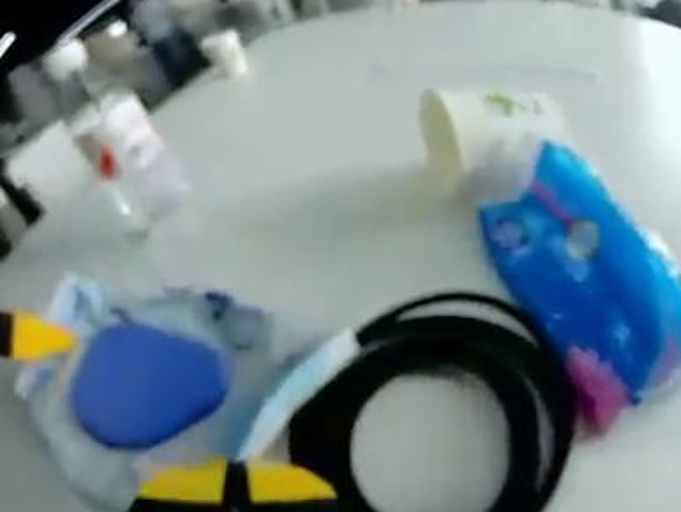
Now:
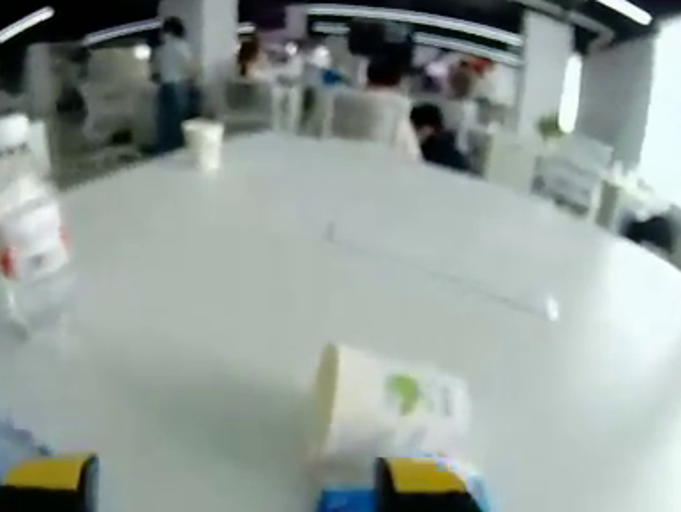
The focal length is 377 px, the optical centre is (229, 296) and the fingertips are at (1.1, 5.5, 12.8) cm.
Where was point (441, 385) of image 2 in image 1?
[527, 98]
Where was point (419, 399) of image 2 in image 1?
[514, 104]
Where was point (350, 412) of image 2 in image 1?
[469, 125]
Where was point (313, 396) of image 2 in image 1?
[427, 155]
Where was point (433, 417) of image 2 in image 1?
[530, 115]
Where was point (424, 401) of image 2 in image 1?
[518, 105]
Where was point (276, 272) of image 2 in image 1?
[345, 105]
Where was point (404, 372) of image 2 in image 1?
[493, 92]
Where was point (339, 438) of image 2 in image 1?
[469, 154]
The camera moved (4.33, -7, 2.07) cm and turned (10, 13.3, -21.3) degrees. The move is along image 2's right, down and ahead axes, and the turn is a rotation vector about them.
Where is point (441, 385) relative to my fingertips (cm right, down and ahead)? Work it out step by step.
Match in image 1: (527, 98)
Lens distortion: too large to triangulate
Estimated depth ≈ 17.5 cm
Right of the camera ≈ 11.3 cm
Down from the camera ≈ 4.8 cm
Offset = (right, down, depth) − fingertips = (11.3, 4.8, 17.5) − (1.1, 5.5, 12.8) = (10.2, -0.7, 4.7) cm
Would the fingertips close on that exact spot? no
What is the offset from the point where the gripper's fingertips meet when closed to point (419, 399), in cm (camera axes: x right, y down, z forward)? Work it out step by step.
Match in image 1: (514, 104)
Lens distortion: too large to triangulate
Estimated depth ≈ 16.6 cm
Right of the camera ≈ 9.4 cm
Down from the camera ≈ 5.1 cm
Offset = (right, down, depth) − fingertips = (9.4, 5.1, 16.6) − (1.1, 5.5, 12.8) = (8.3, -0.4, 3.8) cm
Would the fingertips close on that exact spot? no
